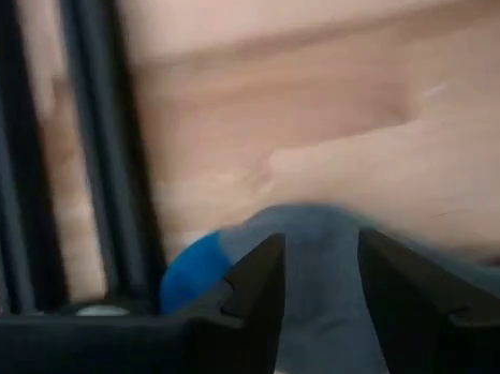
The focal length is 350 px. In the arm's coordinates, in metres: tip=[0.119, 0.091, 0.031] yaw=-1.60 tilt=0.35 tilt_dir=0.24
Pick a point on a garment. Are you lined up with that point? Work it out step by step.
Garment: pixel (328, 339)
Going straight down, the gripper lands at: (320, 227)
Error right in the picture ≈ 0.004 m
Error up in the picture ≈ -0.052 m
Picture right, in the arm's axes = (cos(yaw), sin(yaw)) = (cos(-1.60), sin(-1.60)) = (-0.029, -1.000)
Picture up, in the arm's axes = (-sin(yaw), cos(yaw)) = (1.000, -0.029)
Move = error right * picture right + error up * picture up = 0.004 * (-0.029, -1.000) + (-0.052) * (1.000, -0.029) = (-0.052, -0.002) m
New position = tip + move = (0.119, 0.091) + (-0.052, -0.002) = (0.067, 0.089) m
Distance to move = sqrt((-0.052)^2 + (-0.002)^2) = 0.052 m
Lined up (within 0.02 m)? 0.052 >= 0.02, so no
